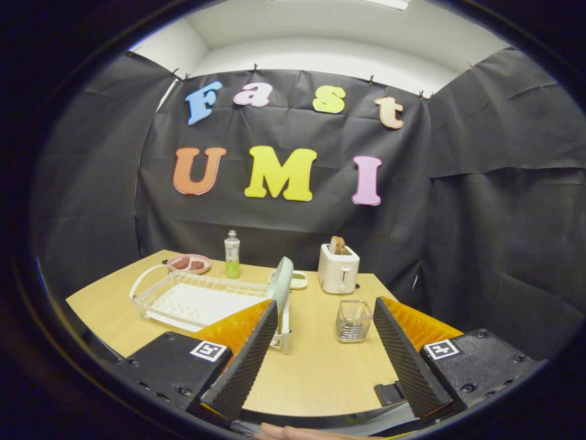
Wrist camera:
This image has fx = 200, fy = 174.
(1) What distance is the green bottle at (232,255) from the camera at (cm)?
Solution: roughly 73.9 cm
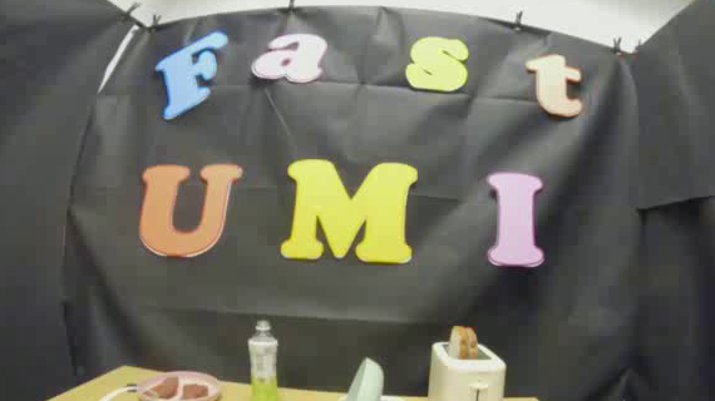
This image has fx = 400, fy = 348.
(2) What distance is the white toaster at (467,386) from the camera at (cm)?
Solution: roughly 63.1 cm
